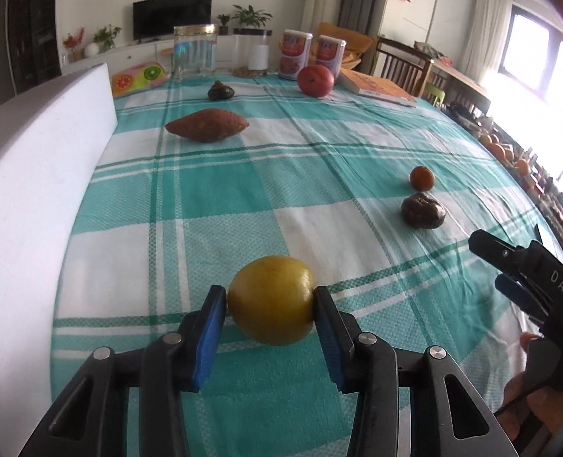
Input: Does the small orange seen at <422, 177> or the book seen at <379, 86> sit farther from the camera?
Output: The book.
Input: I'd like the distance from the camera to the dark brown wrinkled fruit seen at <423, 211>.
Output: 19.8 cm.
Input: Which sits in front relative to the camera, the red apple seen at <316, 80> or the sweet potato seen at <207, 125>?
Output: The sweet potato.
